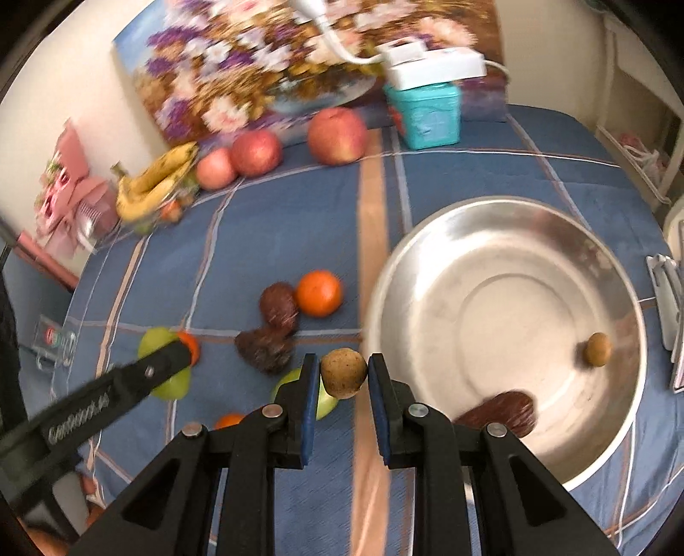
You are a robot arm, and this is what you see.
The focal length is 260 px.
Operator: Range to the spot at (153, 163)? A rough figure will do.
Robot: 311 millimeters
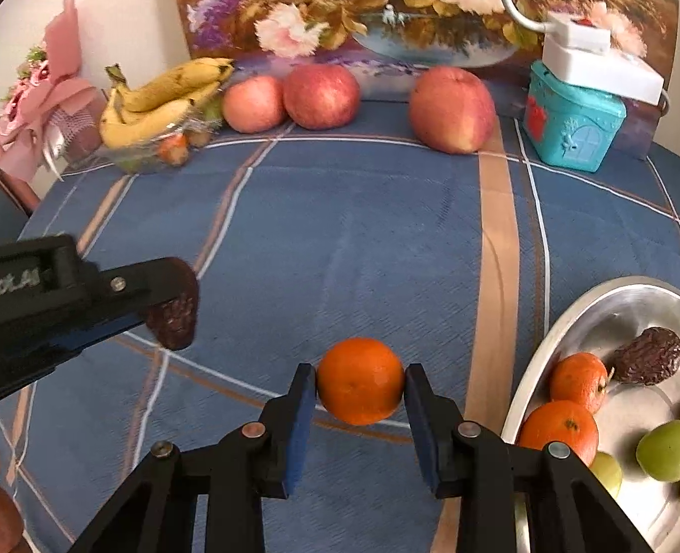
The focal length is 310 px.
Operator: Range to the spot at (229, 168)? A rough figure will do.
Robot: 270 millimeters
